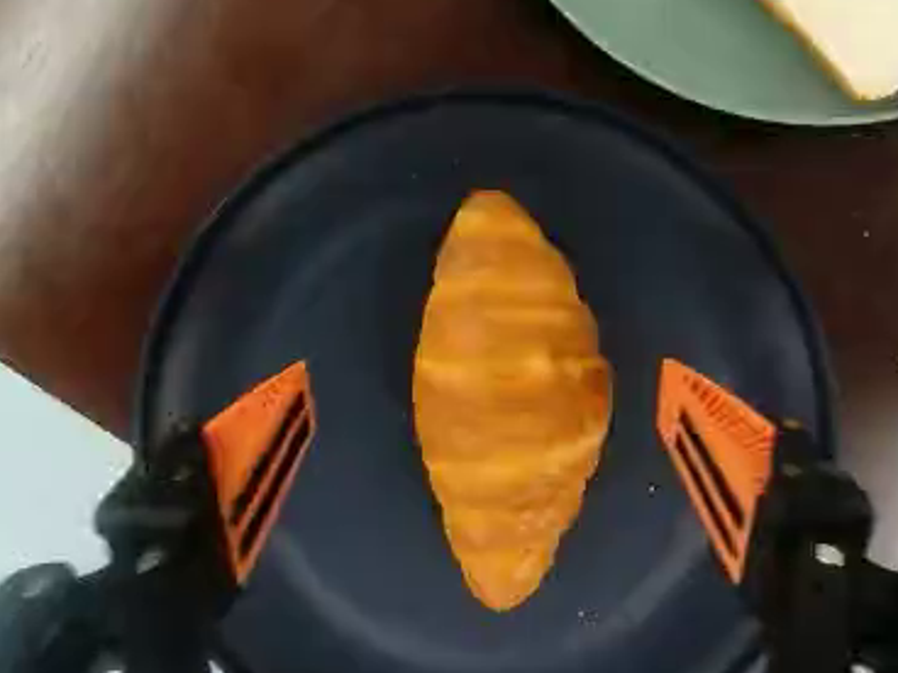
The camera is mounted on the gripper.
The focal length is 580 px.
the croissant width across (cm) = 6.5
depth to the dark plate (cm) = 22.2
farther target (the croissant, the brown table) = brown table
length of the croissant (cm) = 14.1
